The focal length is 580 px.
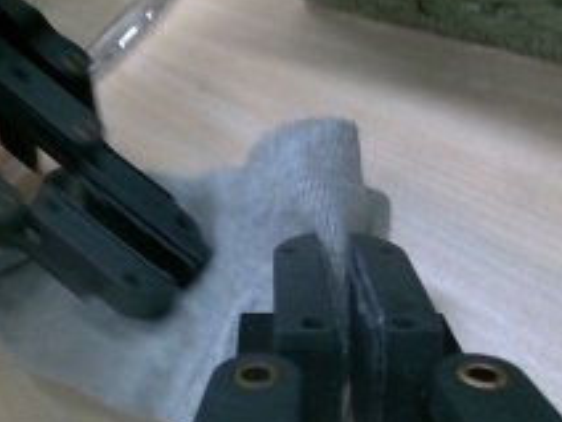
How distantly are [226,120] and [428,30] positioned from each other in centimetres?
7.5

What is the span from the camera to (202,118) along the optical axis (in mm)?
219

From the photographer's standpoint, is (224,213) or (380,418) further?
(224,213)

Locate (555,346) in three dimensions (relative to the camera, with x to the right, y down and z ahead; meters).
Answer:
(0.058, 0.029, 0.120)

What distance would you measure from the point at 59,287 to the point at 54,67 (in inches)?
2.76

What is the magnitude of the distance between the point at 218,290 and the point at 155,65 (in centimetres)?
13.5

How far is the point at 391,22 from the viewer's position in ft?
0.650

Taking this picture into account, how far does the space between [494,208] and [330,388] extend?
8.8 cm

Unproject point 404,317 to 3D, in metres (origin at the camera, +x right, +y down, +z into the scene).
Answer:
(0.016, 0.014, 0.075)

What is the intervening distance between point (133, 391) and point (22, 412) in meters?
0.049

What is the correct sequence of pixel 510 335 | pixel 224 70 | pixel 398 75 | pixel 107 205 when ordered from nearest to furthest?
pixel 510 335
pixel 107 205
pixel 398 75
pixel 224 70

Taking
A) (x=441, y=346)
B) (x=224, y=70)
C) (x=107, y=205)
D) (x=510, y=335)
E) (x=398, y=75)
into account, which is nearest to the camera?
(x=441, y=346)

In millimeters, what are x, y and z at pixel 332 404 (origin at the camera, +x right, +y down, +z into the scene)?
(7, 25, 74)

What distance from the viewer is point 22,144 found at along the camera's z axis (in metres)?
0.189

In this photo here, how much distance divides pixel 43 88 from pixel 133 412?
92 mm

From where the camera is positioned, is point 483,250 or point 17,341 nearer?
point 483,250

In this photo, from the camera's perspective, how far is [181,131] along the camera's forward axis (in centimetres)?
22.1

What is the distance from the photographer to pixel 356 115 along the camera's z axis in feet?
0.601

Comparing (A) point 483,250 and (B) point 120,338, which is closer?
(A) point 483,250

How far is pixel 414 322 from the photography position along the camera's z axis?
0.242ft

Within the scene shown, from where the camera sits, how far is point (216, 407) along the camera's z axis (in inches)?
2.40

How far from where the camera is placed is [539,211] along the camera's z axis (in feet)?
0.454

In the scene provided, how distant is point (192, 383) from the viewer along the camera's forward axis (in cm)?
14.4
